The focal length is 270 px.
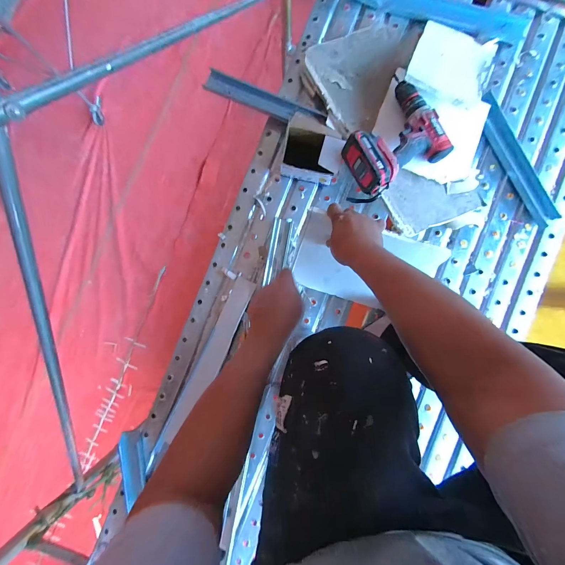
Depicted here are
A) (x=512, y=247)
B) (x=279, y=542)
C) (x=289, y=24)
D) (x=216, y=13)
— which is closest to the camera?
(x=279, y=542)

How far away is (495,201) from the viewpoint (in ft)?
2.241

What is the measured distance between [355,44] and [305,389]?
32.17 inches

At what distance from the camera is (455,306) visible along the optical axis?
0.274 meters

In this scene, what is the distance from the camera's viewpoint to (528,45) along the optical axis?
693 mm

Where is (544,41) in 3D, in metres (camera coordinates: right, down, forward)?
(0.673, -0.619, 0.693)

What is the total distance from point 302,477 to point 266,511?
95mm

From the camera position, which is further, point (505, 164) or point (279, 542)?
point (505, 164)

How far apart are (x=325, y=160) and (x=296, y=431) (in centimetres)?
55.1

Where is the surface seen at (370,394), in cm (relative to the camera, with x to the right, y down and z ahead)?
(8.4, 10.6, 25.6)

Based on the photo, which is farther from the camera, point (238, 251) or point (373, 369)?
point (238, 251)

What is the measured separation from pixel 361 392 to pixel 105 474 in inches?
44.40

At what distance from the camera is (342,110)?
0.653 m

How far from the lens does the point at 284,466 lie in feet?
0.958

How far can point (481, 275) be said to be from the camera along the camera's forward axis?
67.3cm

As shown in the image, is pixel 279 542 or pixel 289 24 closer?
pixel 279 542

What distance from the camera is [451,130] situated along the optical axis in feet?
1.941

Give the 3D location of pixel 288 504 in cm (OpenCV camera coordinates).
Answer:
(0.6, 23.4, 28.4)

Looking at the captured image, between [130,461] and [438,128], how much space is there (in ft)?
3.476

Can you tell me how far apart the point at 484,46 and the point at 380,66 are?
0.269m

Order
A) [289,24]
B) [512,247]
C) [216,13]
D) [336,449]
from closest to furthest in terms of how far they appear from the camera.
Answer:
1. [336,449]
2. [216,13]
3. [512,247]
4. [289,24]

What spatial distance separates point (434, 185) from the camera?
2.057 feet

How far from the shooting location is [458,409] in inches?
9.85
